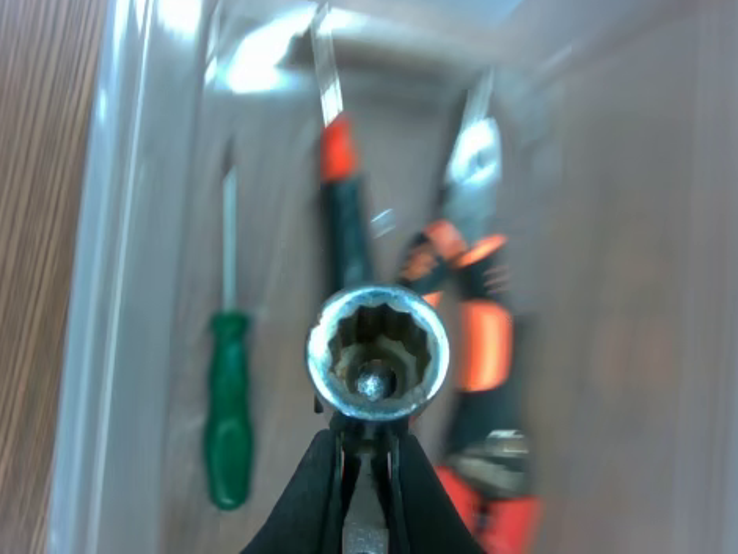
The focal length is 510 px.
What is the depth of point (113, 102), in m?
0.194
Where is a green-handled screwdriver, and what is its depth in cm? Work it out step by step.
Location: (230, 429)
Edge pixels: (227, 148), (227, 509)
Size in the image = 509 − 148 = 361 px
True size ≈ 14.1 cm
Distance = focal length × true size / size in the image = 510 × 14.1 / 361 = 19.9 cm
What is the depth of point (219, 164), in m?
0.205
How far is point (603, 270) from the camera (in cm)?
25.7
